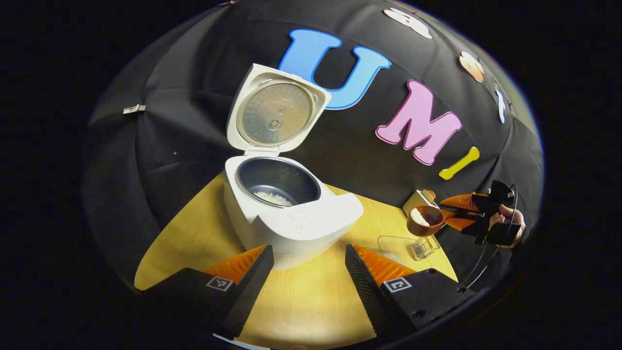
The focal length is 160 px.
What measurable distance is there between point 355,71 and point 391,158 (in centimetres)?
40.4

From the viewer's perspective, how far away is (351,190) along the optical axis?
2.363 feet

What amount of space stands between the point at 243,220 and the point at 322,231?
0.425 ft

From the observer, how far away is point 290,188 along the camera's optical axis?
457 millimetres

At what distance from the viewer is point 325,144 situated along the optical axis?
0.554 m

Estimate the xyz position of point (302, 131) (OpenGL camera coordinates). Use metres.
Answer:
(-0.023, 0.157, -0.438)

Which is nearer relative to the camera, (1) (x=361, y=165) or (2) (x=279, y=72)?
(2) (x=279, y=72)

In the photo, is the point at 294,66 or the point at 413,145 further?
the point at 413,145

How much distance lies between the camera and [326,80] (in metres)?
0.382

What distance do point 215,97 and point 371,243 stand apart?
31.98 inches

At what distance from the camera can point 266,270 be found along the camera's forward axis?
11.5 centimetres

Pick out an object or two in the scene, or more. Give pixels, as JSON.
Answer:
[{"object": "wooden spoon", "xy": [423, 219]}, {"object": "bench", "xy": [311, 301]}]

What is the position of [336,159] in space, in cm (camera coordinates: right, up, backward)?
(10.2, 8.9, -60.1)

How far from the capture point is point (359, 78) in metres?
0.364

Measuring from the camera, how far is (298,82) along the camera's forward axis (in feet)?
0.948

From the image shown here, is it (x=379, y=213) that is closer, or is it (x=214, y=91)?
(x=214, y=91)

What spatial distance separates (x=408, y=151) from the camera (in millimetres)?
537

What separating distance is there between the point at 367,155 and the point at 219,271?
0.601m
